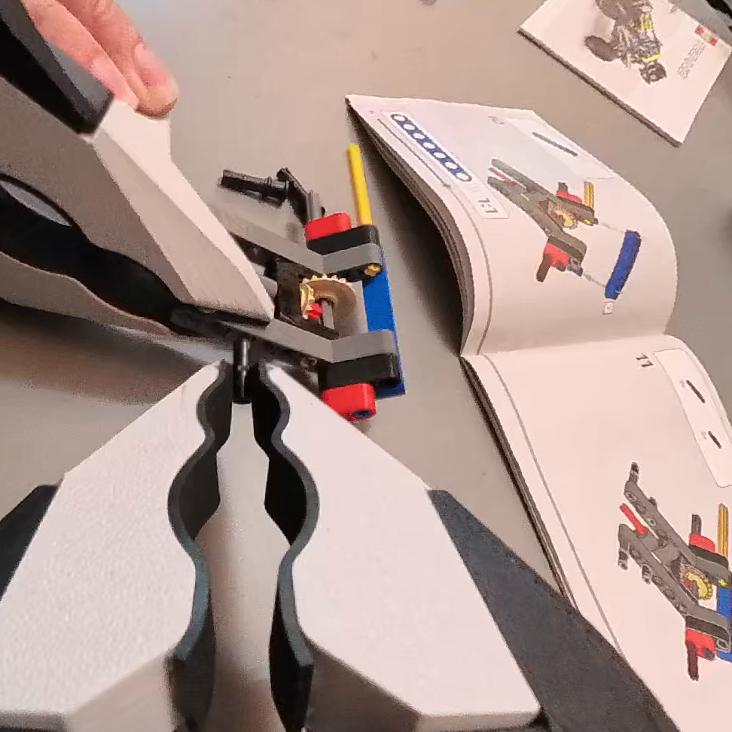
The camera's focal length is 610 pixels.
**Question:** Give the 3D distance separating point x=260, y=544 and point x=476, y=22. In meters, please. Leave out the unit.
**Answer:** 0.309

**Question:** Which sits closer to the camera, point x=730, y=141 or point x=260, y=544, in this frame?
**Answer:** point x=260, y=544

**Question:** Would point x=526, y=532 be farther from the viewpoint than point x=322, y=543?
**Answer:** Yes

**Question:** what is distance of point x=102, y=536 to the camera
In meters, please. Leave out the unit.
**Answer:** 0.077

